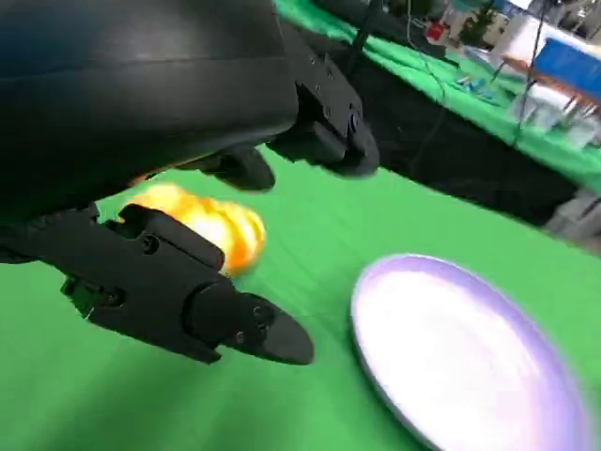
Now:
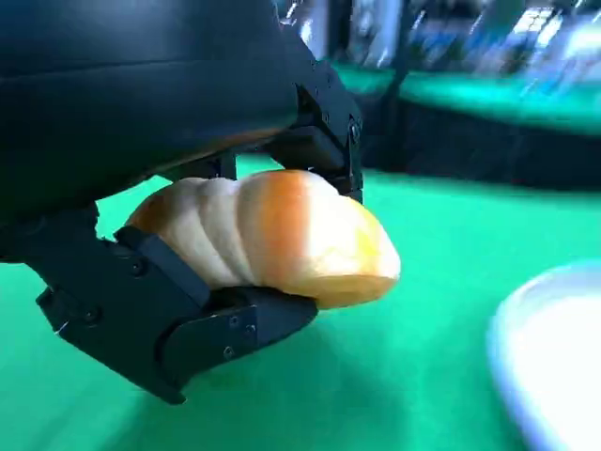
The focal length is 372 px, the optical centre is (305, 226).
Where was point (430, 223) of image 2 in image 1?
[344, 198]
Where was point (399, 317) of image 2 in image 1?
[307, 267]
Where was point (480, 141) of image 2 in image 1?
[407, 121]
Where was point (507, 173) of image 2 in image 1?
[419, 153]
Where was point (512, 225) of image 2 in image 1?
[397, 213]
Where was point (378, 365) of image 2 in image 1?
[289, 294]
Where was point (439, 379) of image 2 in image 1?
[320, 308]
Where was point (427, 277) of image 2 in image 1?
[331, 242]
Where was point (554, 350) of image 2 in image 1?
[383, 303]
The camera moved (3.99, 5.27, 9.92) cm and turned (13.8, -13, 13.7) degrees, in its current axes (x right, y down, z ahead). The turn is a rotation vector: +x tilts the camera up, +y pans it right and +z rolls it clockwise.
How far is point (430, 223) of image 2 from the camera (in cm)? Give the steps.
Match in image 1: (344, 198)
Lens distortion: small
With the camera's turn undone = (344, 198) rotated by (-13.8, 13, -13.7) degrees = (436, 269)
Shift in y = 269 - 223 = 46 px
Pixels from centre = 269 - 226 = 43 px
Depth = (focal length * move down - pixels from centre * move ahead) / shift = (372 * 5.27 - 43 * 9.92) / 46 = (1960.44 - 426.56) / 46 = 1533.88 / 46 = 33.3 cm
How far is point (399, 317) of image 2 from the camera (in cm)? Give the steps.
Match in image 1: (307, 267)
Lens distortion: small
With the camera's turn undone = (307, 267) rotated by (-13.8, 13, -13.7) degrees = (417, 352)
Shift in y = 352 - 317 = 35 px
Pixels from centre = 352 - 226 = 126 px
Depth = (focal length * move down - pixels from centre * move ahead) / shift = (372 * 5.27 - 126 * 9.92) / 35 = (1960.44 - 1249.92) / 35 = 710.52 / 35 = 20.3 cm
